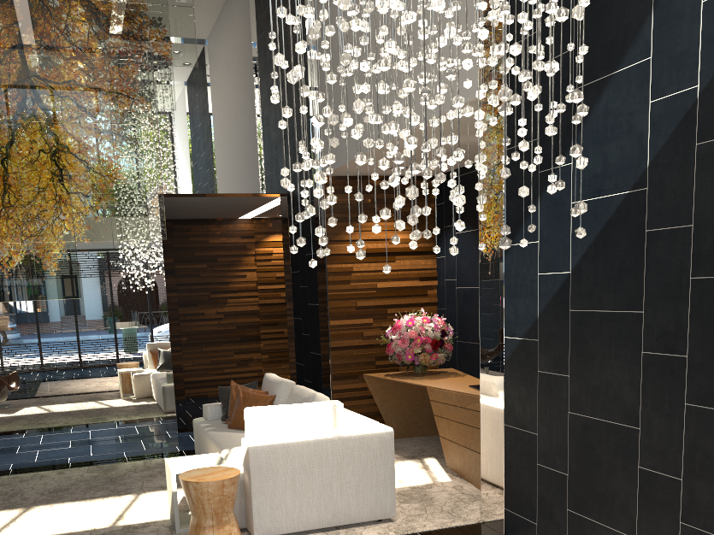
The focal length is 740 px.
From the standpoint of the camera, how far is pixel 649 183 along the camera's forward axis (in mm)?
3539

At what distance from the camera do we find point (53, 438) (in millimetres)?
8154

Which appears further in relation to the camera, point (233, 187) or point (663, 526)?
point (233, 187)

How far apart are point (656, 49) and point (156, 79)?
6.44 metres

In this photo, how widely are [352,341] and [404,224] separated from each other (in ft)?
16.5

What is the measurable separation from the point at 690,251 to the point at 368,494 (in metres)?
2.63

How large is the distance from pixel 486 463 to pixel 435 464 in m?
1.83

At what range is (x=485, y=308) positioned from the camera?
4883 mm

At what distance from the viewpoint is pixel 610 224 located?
3.78m

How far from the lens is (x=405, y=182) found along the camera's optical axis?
11.8 feet

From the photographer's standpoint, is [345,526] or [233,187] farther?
[233,187]

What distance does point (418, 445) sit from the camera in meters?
7.43

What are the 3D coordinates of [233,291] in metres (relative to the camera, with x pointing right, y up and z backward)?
(-1.98, -0.39, -11.92)

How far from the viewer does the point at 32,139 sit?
7.43 metres

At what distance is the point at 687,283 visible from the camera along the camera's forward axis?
3.29m

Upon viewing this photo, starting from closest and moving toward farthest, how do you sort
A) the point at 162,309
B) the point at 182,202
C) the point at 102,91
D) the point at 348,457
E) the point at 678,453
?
1. the point at 678,453
2. the point at 348,457
3. the point at 102,91
4. the point at 162,309
5. the point at 182,202

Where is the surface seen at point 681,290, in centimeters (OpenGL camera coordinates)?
(142, -11, -333)

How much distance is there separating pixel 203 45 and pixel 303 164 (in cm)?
643

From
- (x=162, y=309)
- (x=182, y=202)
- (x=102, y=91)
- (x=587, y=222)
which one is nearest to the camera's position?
(x=587, y=222)

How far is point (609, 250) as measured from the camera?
12.4 ft

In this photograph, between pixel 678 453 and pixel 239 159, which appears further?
pixel 239 159

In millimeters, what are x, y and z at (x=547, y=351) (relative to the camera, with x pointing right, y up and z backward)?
(1087, -479, -4235)

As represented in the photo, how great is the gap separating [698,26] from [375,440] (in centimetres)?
294
